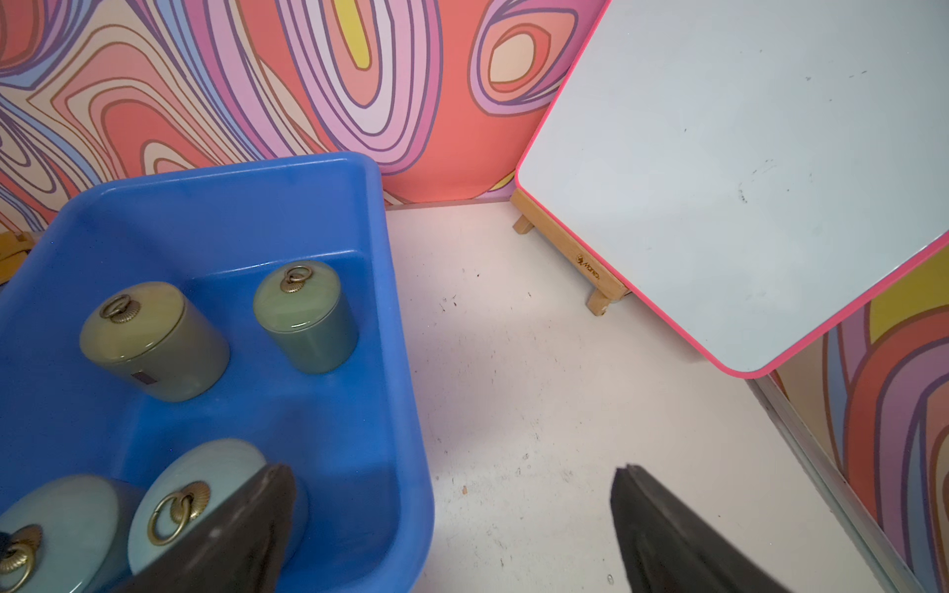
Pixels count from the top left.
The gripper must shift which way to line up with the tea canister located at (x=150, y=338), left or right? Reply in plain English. Left for the tea canister located at (x=150, y=338).
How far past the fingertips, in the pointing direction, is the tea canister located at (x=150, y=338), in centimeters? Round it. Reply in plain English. 18cm forward.
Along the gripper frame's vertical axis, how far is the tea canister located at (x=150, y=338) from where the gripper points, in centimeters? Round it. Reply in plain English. It's 7cm down in the gripper's frame.
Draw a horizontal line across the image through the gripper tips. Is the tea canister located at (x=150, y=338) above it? Yes.
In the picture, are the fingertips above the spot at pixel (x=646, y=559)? Yes.
